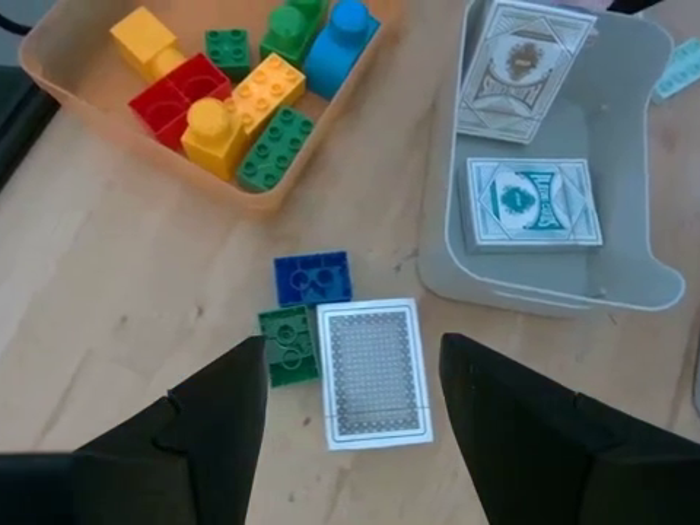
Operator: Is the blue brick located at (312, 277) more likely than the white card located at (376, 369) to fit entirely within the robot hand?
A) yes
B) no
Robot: A)
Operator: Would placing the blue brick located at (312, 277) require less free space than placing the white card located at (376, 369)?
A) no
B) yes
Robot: B)
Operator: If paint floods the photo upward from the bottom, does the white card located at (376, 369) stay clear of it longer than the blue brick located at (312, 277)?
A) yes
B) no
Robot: B)
